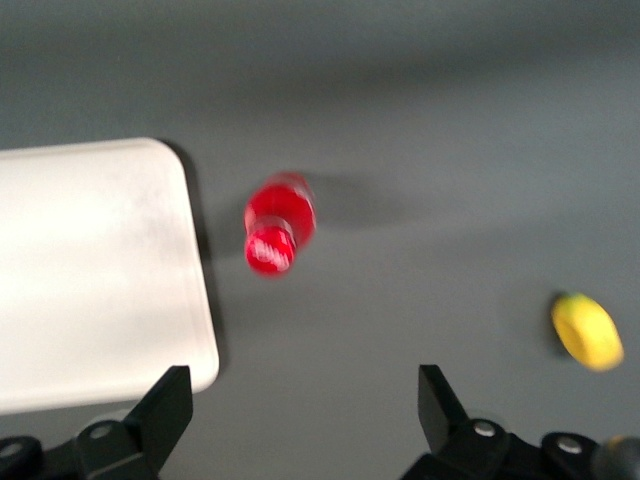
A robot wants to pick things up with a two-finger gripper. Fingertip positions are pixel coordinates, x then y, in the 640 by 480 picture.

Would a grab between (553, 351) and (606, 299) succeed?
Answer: Yes

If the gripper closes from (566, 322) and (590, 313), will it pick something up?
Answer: No

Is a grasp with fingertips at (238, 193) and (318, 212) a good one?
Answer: No

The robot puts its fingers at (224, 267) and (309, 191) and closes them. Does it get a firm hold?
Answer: Yes

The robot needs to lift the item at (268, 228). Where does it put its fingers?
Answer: [[234, 218], [314, 234]]

